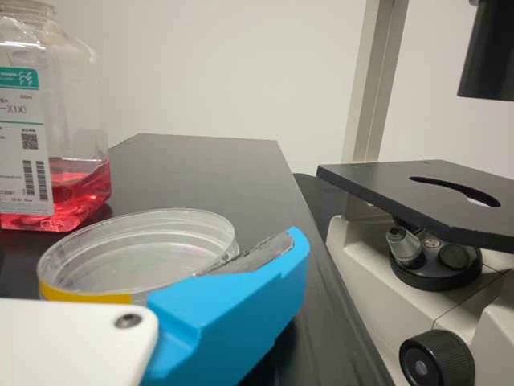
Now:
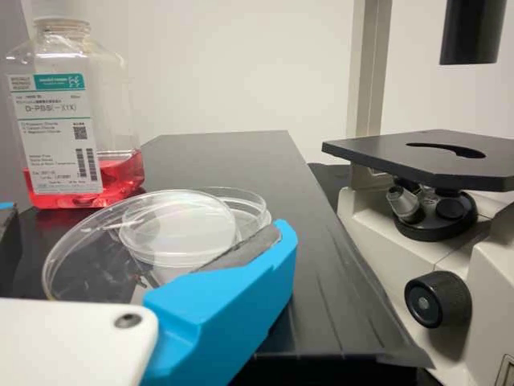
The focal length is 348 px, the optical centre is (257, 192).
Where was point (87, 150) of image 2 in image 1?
[38, 163]
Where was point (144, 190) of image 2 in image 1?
[108, 210]
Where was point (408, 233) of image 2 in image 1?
[405, 278]
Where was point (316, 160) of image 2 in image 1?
[302, 169]
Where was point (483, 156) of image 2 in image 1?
[498, 204]
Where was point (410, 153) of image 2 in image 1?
[418, 193]
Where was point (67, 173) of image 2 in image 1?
[10, 188]
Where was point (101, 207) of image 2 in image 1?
[51, 232]
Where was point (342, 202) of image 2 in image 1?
[333, 231]
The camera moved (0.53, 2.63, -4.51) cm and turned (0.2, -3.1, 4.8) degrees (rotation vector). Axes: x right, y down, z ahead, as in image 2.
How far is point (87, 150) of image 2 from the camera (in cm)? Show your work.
Match in image 1: (38, 163)
Lens distortion: small
With the camera's turn undone = (38, 163) rotated by (-0.2, 3.1, -4.8) degrees = (62, 182)
Parallax in y = 182 − 150 = 32 px
Pixels from centre = 182 − 192 = -10 px
Depth = (focal length × move down − pixels from centre × move ahead) / parallax = (348 × 2.63 − (-10) × (-4.51)) / 32 = (915.24 − 45.1) / 32 = 870.14 / 32 = 27.2 cm
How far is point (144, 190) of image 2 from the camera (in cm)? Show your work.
Match in image 1: (108, 210)
Lens distortion: small
With the camera's turn undone = (108, 210) rotated by (-0.2, 3.1, -4.8) degrees = (132, 222)
Parallax in y = 222 − 190 = 32 px
Pixels from centre = 222 − 192 = 30 px
Depth = (focal length × move down − pixels from centre × move ahead) / parallax = (348 × 2.63 − 30 × (-4.51)) / 32 = (915.24 − (-135.3)) / 32 = 1050.54 / 32 = 32.8 cm
